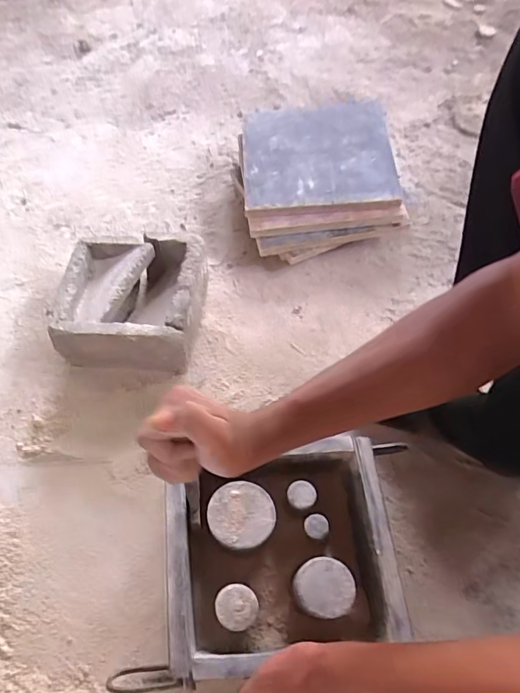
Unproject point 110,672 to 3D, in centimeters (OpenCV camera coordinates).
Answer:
(-18.1, 39.7, 46.1)

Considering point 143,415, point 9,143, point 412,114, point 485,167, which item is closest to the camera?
point 485,167

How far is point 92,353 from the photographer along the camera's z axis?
26.80 inches

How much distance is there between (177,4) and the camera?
1.369 m

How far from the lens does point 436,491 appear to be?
62.4 centimetres

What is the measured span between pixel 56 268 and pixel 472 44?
1.067m

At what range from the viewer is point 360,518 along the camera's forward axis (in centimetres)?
52.2

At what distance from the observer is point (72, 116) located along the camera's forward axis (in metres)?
1.051

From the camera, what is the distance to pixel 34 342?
728 mm

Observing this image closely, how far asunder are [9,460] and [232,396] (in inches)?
13.71

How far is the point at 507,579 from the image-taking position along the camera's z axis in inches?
22.18

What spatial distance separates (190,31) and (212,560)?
4.199ft

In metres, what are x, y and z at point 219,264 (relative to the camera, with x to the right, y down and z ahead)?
(-0.080, -0.130, 0.838)

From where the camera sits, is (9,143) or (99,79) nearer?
(9,143)

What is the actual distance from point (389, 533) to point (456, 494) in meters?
0.201

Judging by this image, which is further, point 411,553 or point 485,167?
point 411,553

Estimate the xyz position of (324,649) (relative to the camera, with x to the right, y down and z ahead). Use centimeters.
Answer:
(5.7, 27.5, 37.0)

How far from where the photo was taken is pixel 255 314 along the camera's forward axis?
0.788 metres

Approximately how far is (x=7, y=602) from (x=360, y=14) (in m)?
1.548

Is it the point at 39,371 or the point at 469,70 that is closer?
the point at 39,371

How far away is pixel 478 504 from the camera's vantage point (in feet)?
2.031

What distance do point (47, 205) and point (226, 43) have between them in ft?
2.160

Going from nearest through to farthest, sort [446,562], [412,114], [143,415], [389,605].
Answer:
[389,605] → [446,562] → [143,415] → [412,114]
